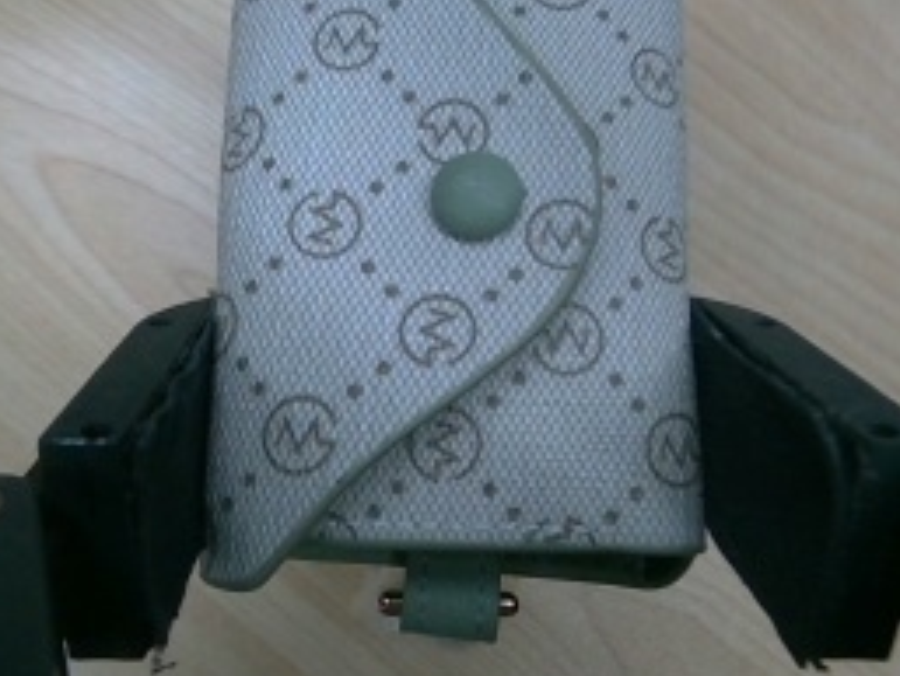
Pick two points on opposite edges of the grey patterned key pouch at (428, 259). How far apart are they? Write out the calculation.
Physical size ≈ 5.3 cm
Opposite edges: (222, 259), (684, 259)
Size in the image = 684 − 222 = 462 px
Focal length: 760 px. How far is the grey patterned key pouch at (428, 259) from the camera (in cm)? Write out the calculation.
Depth = focal length × physical size / size in the image = 760 × 5.3 / 462 = 8.7 cm
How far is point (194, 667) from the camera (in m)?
0.147
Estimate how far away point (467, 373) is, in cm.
7.9
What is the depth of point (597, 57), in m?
0.090
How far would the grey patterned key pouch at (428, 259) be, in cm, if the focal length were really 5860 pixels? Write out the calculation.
Depth = focal length × physical size / size in the image = 5860 × 5.3 / 462 = 67.2 cm
